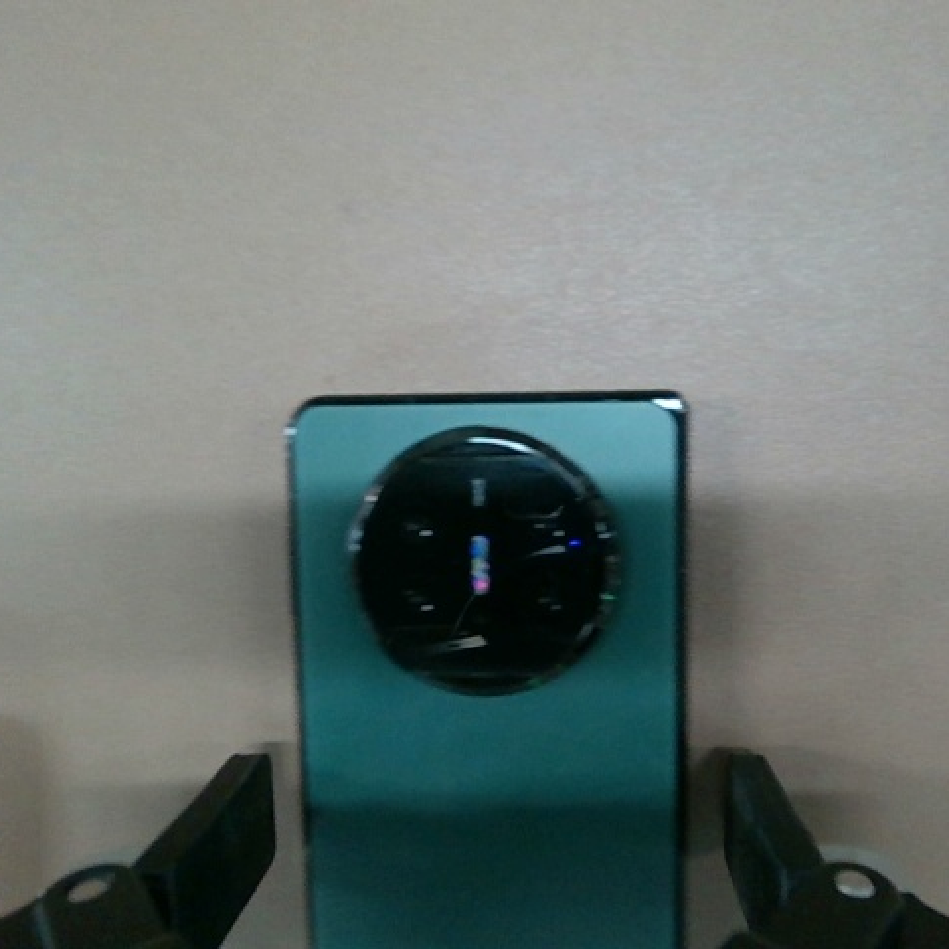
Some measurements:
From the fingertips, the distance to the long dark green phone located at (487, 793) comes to 29 mm.
